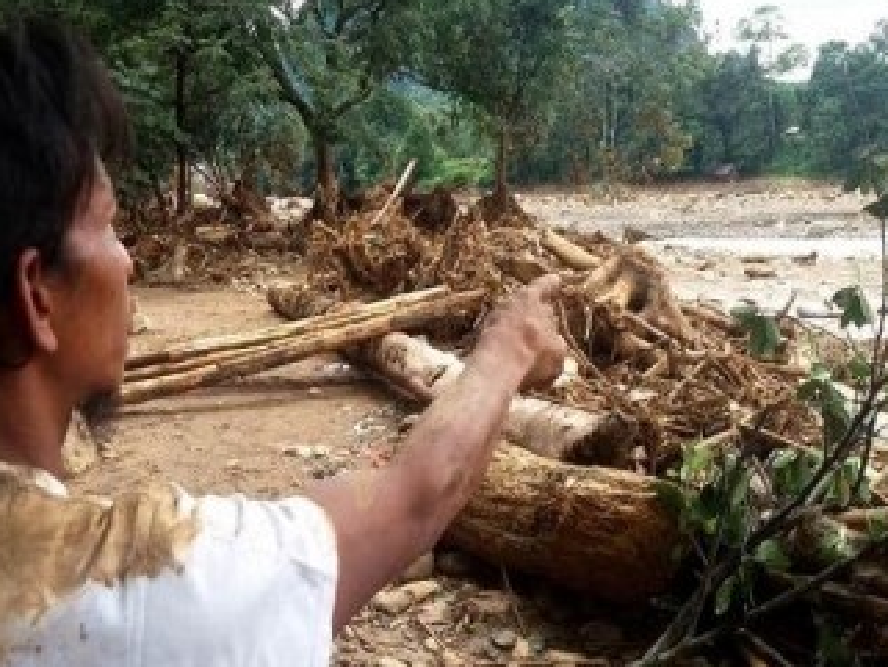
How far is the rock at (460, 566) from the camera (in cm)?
364.5
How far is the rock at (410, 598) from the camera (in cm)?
345.2
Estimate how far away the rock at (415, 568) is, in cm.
359.9
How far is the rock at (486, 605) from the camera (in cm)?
341.2
